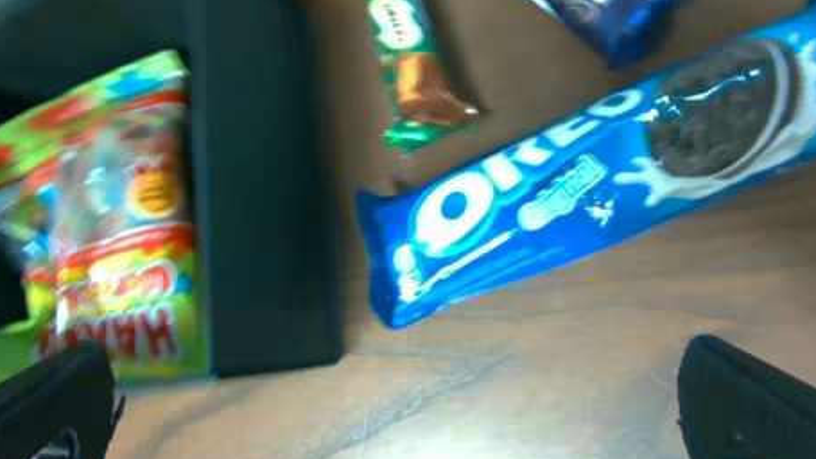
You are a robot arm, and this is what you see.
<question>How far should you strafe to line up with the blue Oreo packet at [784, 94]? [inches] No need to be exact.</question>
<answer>4 in right</answer>
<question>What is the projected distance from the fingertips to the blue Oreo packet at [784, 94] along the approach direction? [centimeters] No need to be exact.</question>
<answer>Roughly 9 cm</answer>
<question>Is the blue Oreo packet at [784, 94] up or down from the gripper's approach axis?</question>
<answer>Up</answer>
